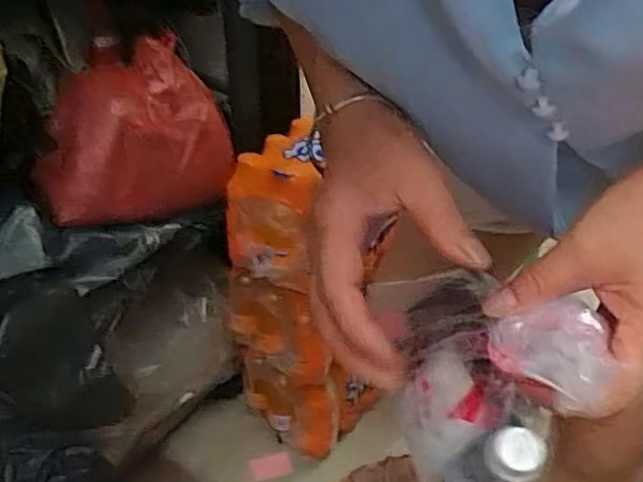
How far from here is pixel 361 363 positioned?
307 mm

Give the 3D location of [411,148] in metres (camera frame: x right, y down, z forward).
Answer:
(0.045, -0.046, 0.325)

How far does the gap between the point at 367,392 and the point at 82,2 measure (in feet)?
2.324

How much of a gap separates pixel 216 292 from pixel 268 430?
295 millimetres

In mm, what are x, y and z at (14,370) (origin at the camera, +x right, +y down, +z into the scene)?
(-312, 132, 669)

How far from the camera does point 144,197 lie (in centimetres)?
76.3

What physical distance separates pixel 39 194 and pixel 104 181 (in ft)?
0.226

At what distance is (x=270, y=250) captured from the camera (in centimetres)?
83.4

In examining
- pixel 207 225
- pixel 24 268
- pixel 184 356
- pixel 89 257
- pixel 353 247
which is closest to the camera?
pixel 353 247

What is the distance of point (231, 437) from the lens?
42.76 inches

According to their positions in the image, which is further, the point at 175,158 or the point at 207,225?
the point at 207,225

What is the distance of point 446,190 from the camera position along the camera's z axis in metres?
0.318

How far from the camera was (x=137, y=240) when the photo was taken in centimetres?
79.2

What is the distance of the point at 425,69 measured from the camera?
30.7 centimetres

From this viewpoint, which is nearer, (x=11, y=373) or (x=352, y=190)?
(x=352, y=190)

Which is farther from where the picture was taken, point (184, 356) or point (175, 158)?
point (184, 356)

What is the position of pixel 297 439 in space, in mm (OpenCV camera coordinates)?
(-38, 315, 1038)

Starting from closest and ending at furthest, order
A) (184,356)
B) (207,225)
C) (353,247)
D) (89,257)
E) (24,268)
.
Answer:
(353,247), (24,268), (89,257), (207,225), (184,356)

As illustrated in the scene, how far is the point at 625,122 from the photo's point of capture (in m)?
0.277

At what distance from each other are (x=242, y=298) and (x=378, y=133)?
644 mm

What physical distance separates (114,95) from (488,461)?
57.6 centimetres

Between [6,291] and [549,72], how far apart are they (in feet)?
1.902

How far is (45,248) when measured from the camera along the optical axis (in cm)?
67.3
